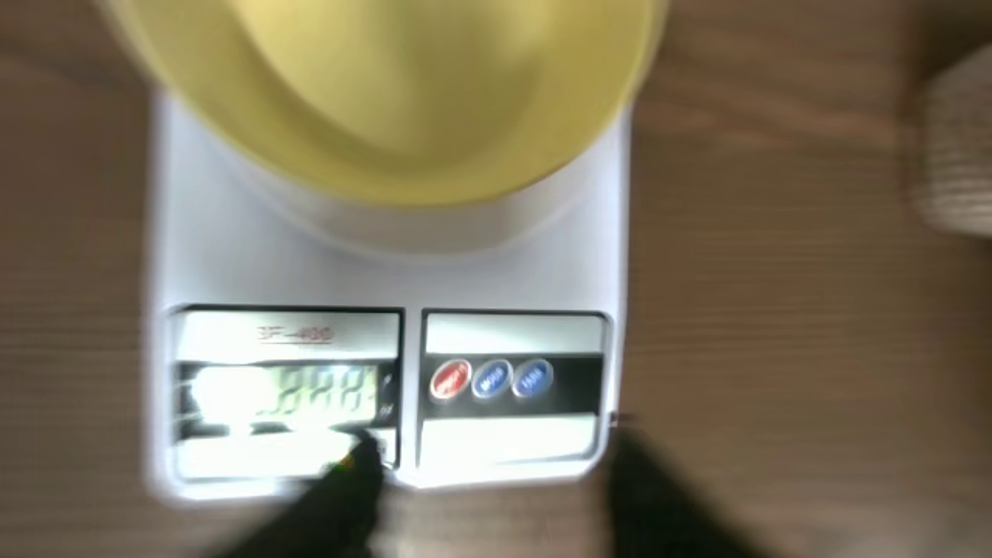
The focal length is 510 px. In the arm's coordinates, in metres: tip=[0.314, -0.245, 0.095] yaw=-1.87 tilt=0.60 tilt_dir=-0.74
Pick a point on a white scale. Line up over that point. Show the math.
White scale: pixel (428, 332)
Spot straight below the gripper: (432, 395)
Gap right in the picture ≈ -0.002 m
Gap up in the picture ≈ 0.021 m
Picture right, in the arm's axes = (cos(yaw), sin(yaw)) = (cos(-1.87), sin(-1.87)) = (-0.295, -0.956)
Picture up, in the arm's axes = (-sin(yaw), cos(yaw)) = (0.956, -0.295)
Move = gap right × picture right + gap up × picture up = -0.002 × (-0.295, -0.956) + 0.021 × (0.956, -0.295) = (0.021, -0.004) m
Goal = tip + move = (0.314, -0.245) + (0.021, -0.004) = (0.335, -0.249) m
Distance to move = √(0.021² + (-0.004)²) = 0.021 m
Lined up before moving (within 0.02 m)? 0.021 ≥ 0.02, so no
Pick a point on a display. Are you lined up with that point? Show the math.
Display: pixel (304, 396)
Spot straight below the gripper: (432, 395)
Gap right in the picture ≈ -0.041 m
Gap up in the picture ≈ 0.001 m
Picture right, in the arm's axes = (cos(yaw), sin(yaw)) = (cos(-1.87), sin(-1.87)) = (-0.295, -0.956)
Picture up, in the arm's axes = (-sin(yaw), cos(yaw)) = (0.956, -0.295)
Move = gap right × picture right + gap up × picture up = -0.041 × (-0.295, -0.956) + 0.001 × (0.956, -0.295) = (0.013, 0.039) m
Goal = tip + move = (0.314, -0.245) + (0.013, 0.039) = (0.327, -0.206) m
Distance to move = √(0.013² + 0.039²) = 0.041 m
Lined up (within 0.02 m)? 0.041 ≥ 0.02, so no
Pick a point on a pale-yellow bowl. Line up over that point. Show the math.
Pale-yellow bowl: pixel (408, 101)
Spot straight below the gripper: (432, 395)
Gap right in the picture ≈ -0.013 m
Gap up in the picture ≈ 0.089 m
Picture right, in the arm's axes = (cos(yaw), sin(yaw)) = (cos(-1.87), sin(-1.87)) = (-0.295, -0.956)
Picture up, in the arm's axes = (-sin(yaw), cos(yaw)) = (0.956, -0.295)
Move = gap right × picture right + gap up × picture up = -0.013 × (-0.295, -0.956) + 0.089 × (0.956, -0.295) = (0.089, -0.014) m
Goal = tip + move = (0.314, -0.245) + (0.089, -0.014) = (0.403, -0.259) m
Distance to move = √(0.089² + (-0.014)²) = 0.090 m
Lined up before moving (within 0.02 m)? 0.090 ≥ 0.02, so no
